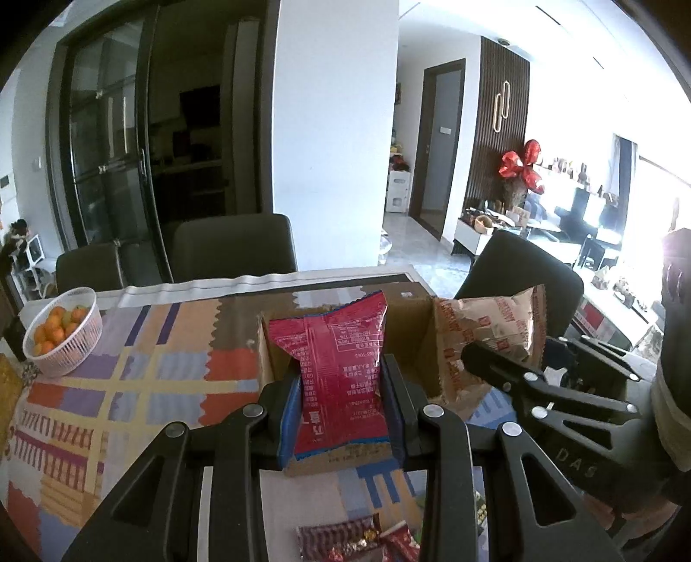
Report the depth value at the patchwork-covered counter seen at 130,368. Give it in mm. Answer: 360 mm.
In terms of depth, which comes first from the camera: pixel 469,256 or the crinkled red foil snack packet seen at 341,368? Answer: The crinkled red foil snack packet seen at 341,368.
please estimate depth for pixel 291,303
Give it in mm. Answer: 556 mm.
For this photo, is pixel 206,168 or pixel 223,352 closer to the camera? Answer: Pixel 223,352.
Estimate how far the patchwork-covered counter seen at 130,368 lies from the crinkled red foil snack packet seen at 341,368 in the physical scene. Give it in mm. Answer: 480 mm.
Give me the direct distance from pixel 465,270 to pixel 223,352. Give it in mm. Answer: 2343 mm.
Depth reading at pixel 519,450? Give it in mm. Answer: 54 mm.
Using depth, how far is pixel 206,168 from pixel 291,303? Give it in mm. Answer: 2877 mm.
